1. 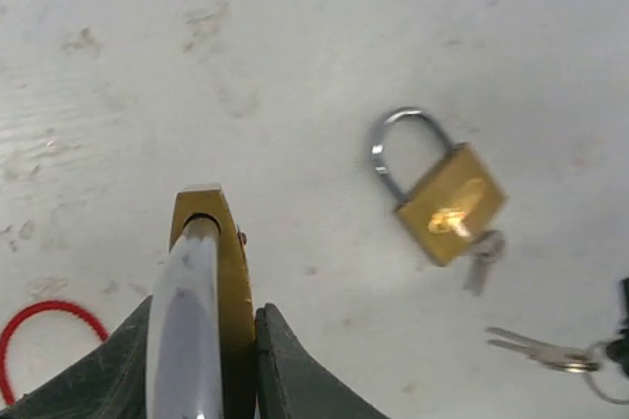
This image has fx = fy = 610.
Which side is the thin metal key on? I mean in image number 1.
right
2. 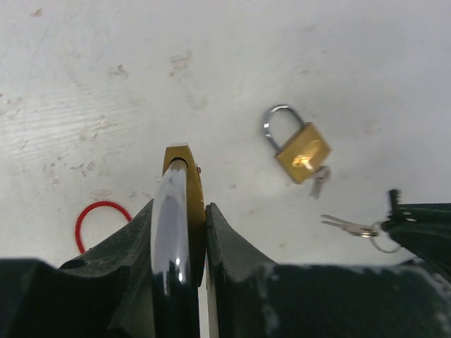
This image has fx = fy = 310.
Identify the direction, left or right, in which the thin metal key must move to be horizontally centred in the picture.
left
